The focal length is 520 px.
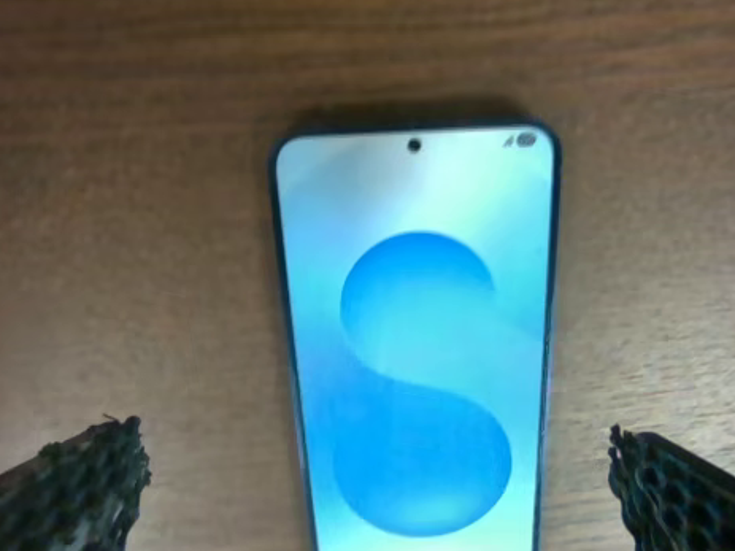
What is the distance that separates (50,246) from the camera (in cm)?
15.4

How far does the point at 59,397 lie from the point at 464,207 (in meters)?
0.141

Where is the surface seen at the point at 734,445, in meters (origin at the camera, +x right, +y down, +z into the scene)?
(0.127, 0.059, 0.171)

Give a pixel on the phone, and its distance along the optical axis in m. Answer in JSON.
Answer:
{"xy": [419, 305], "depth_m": 0.148}

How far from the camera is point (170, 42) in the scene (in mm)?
137

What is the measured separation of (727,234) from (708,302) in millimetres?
22

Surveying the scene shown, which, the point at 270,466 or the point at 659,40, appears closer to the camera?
the point at 659,40

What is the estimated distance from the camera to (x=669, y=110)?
13.9 cm

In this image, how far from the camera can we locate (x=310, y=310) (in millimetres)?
149

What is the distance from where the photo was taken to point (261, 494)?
7.05 inches

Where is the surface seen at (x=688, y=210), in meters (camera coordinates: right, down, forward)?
(0.095, -0.019, 0.147)

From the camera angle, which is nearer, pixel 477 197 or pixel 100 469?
pixel 100 469

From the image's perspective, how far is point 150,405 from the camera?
0.169 metres

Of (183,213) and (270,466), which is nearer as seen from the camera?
(183,213)

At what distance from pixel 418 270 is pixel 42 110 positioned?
111mm

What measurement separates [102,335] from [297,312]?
63 millimetres

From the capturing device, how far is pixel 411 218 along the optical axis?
14.0 cm

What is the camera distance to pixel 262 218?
15.0cm
